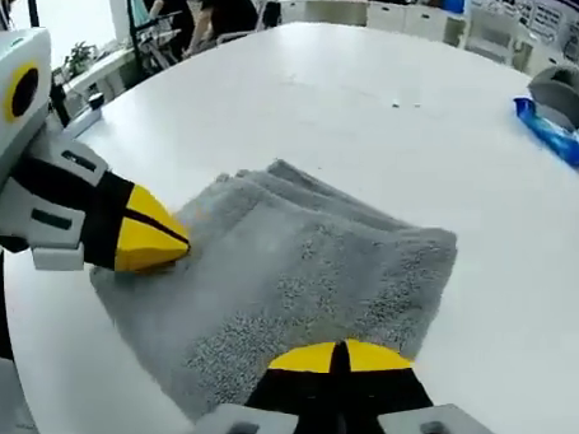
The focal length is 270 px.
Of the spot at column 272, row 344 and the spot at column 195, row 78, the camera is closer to the spot at column 272, row 344.
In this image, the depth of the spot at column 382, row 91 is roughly 371 mm.
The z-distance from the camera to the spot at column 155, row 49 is 1698 mm.
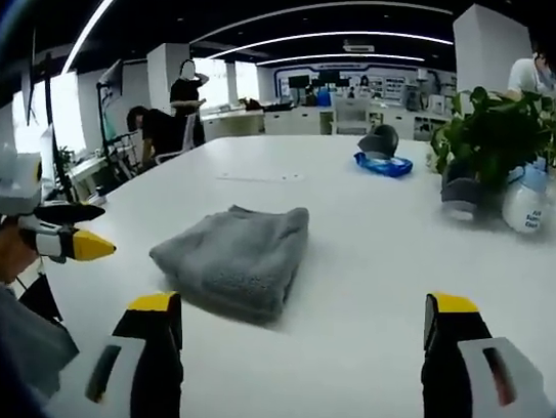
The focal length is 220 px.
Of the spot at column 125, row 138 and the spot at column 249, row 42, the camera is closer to the spot at column 125, row 138.
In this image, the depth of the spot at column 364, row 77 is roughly 5024 mm.
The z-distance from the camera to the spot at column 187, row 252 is 275 mm.
